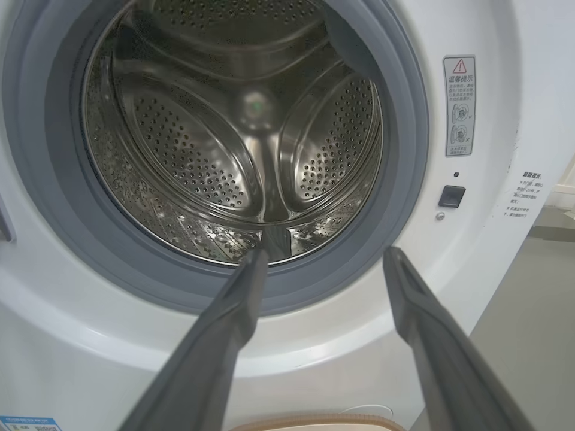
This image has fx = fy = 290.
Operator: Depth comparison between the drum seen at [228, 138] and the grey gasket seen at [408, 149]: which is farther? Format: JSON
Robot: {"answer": "drum"}
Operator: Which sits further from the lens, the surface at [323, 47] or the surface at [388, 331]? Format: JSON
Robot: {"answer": "surface at [323, 47]"}
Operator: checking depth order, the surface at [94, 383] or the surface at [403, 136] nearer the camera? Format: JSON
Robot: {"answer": "surface at [403, 136]"}
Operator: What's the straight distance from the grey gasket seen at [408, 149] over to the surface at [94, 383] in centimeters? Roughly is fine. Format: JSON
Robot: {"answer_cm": 43}
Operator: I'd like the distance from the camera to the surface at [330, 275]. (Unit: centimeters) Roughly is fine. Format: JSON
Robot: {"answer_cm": 32}
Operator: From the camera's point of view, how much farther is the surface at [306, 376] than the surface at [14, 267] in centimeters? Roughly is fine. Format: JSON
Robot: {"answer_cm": 8}
